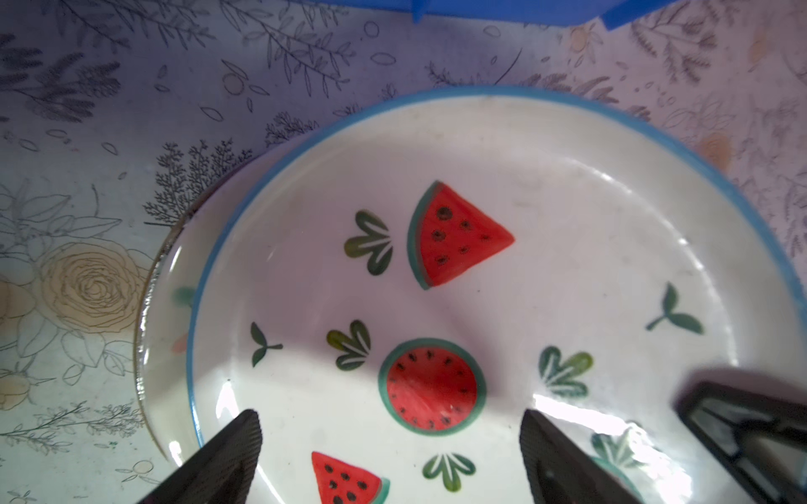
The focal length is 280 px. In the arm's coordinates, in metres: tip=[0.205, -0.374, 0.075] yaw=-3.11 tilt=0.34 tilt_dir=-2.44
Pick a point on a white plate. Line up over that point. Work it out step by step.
White plate: at (643, 259)
Where the gripper would land: (374, 384)
Offset right in the image ≈ 0.079 m
Offset up in the image ≈ 0.053 m
Image right, in the arm's axes = (cos(yaw), sin(yaw)) = (cos(-3.11), sin(-3.11)) = (-1.000, -0.032)
Image up, in the arm's axes = (-sin(yaw), cos(yaw)) = (0.032, -1.000)
Move = offset right × image right + offset up × image up = 0.079 × (-1.000, -0.032) + 0.053 × (0.032, -1.000) = (-0.077, -0.056) m
Goal = tip + move = (0.205, -0.374) + (-0.077, -0.056) = (0.128, -0.430) m
Length of the move = √((-0.077)² + (-0.056)²) = 0.095 m
Lined up before moving (within 0.02 m)? 0.095 ≥ 0.02, so no
